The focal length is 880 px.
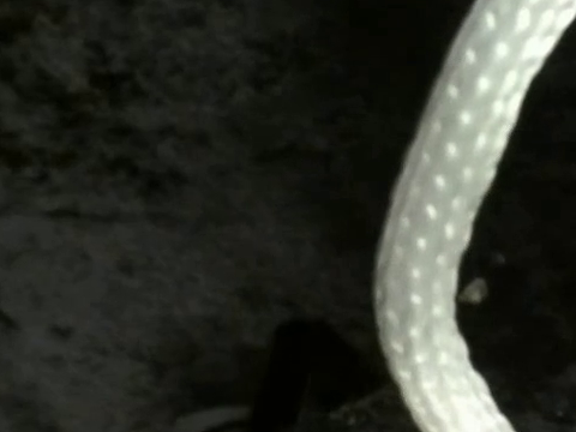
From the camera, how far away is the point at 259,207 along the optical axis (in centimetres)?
15.0

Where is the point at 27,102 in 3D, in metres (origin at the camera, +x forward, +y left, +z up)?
(0.147, 0.041, 0.018)

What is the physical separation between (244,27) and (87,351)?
6.5 cm

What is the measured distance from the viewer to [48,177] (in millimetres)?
151

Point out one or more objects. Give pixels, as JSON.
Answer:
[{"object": "rope", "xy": [441, 193]}]

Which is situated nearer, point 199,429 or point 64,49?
point 64,49

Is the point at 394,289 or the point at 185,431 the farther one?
the point at 185,431

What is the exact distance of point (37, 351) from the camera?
163 mm

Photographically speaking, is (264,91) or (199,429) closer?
(264,91)

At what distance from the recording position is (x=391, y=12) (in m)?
0.137

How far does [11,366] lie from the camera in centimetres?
16.5

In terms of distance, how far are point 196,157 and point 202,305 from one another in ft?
0.089

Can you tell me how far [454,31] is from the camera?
0.138 m

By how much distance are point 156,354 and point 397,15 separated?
7.4 cm

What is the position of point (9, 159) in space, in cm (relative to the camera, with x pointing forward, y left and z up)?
(15.1, 4.5, 0.9)

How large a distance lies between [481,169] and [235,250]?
45 mm

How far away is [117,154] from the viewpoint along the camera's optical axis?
0.149 metres

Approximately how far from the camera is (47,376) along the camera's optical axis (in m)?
0.165
